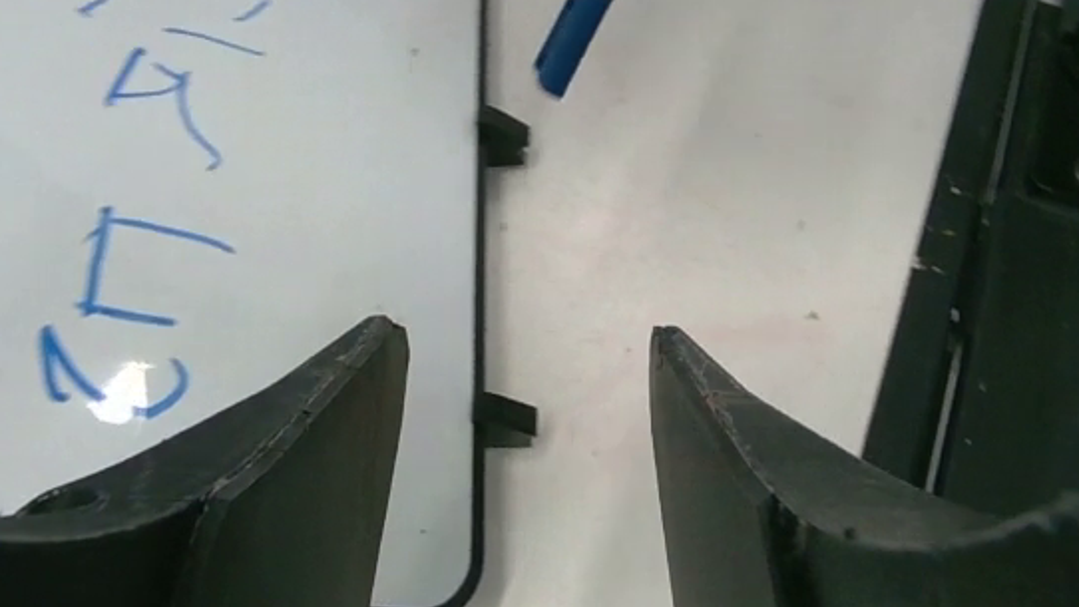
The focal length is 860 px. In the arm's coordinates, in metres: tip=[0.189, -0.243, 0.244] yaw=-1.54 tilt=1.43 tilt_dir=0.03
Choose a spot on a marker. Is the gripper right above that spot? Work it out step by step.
Marker: pixel (588, 2)
Where the gripper would land: (529, 582)
Error right in the image ≈ 0.017 m
Error up in the image ≈ 0.148 m
Image right, in the arm's axes = (cos(yaw), sin(yaw)) = (cos(-1.54), sin(-1.54)) = (0.031, -1.000)
Image up, in the arm's axes = (-sin(yaw), cos(yaw)) = (1.000, 0.031)
Move = error right * image right + error up * image up = 0.017 * (0.031, -1.000) + 0.148 * (1.000, 0.031) = (0.149, -0.012) m
Goal = tip + move = (0.189, -0.243) + (0.149, -0.012) = (0.338, -0.255) m
Distance to move = sqrt(0.149^2 + (-0.012)^2) = 0.149 m
Lined up (within 0.02 m)? 0.149 >= 0.02, so no
